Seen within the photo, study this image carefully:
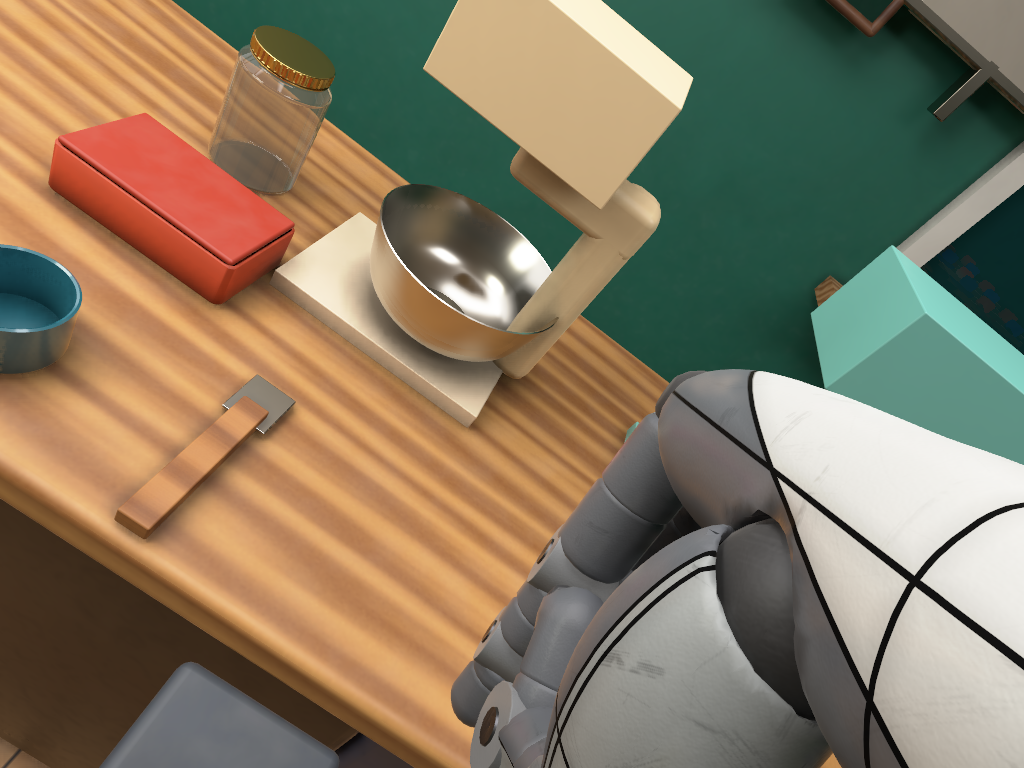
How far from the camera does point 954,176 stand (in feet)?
6.87

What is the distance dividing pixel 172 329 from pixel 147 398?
96 mm

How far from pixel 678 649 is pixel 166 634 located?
0.81 meters

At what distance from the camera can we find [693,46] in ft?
6.91

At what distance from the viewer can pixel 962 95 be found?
1.86 metres

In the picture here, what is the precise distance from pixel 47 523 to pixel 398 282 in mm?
397

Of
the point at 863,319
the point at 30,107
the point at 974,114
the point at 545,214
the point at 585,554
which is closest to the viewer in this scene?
the point at 585,554

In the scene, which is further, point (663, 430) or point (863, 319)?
point (863, 319)

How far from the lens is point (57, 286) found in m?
0.60

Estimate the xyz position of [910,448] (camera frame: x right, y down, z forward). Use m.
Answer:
(0.046, 0.007, 0.077)

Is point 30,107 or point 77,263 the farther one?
point 30,107

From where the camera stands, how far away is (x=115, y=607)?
737 mm

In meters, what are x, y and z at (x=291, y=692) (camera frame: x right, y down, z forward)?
(-0.241, 0.337, 0.727)

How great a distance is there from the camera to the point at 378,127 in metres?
2.54

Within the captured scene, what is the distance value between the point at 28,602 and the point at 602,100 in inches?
33.77

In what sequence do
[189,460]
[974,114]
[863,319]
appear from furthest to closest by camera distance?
[974,114] → [863,319] → [189,460]

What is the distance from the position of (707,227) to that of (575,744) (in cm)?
247.9

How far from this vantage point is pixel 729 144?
7.301 ft

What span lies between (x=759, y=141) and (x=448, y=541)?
6.488ft

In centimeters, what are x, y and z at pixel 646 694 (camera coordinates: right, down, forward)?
(1.6, 3.8, 8.1)

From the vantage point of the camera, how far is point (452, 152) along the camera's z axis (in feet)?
8.22

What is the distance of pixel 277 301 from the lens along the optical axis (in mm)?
799

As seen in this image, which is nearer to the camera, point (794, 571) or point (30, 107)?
point (794, 571)
